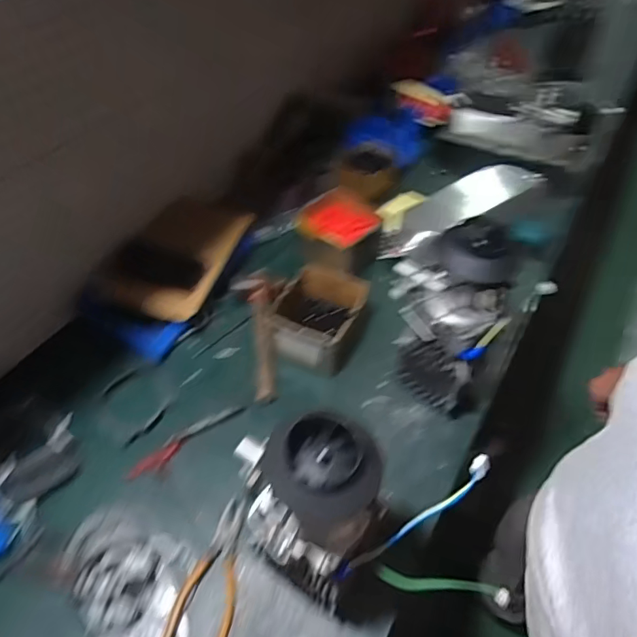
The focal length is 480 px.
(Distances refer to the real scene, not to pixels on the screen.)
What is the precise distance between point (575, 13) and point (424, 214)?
3.381 feet

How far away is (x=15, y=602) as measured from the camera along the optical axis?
0.670 m

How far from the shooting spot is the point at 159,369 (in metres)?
0.847

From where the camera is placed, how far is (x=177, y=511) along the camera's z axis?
70.4 centimetres

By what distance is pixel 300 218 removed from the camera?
1028mm

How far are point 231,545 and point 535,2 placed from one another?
237.8 centimetres

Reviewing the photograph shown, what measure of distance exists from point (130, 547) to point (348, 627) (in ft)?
1.010

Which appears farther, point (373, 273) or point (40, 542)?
point (373, 273)

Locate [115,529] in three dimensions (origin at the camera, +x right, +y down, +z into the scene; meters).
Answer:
(-0.281, 0.291, 0.670)

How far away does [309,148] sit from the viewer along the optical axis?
3.835 ft

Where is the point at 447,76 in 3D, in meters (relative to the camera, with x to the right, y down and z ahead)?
(0.403, -0.756, 1.512)

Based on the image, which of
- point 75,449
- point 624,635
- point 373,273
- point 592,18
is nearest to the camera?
point 624,635

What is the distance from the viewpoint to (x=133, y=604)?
0.622 m

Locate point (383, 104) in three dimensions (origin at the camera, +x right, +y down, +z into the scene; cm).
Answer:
(19.6, -64.2, 145.7)

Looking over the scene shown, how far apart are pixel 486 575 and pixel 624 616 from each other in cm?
99.1

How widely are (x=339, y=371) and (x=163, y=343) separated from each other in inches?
12.52

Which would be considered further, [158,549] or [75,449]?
[75,449]

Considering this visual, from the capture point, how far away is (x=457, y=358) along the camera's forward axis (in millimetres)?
698

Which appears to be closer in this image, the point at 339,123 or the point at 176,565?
the point at 176,565

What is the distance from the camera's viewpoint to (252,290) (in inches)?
37.40

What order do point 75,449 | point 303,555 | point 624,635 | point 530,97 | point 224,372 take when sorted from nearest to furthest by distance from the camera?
point 624,635 → point 303,555 → point 75,449 → point 224,372 → point 530,97

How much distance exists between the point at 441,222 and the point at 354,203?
0.799 ft

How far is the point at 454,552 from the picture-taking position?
1.129 meters
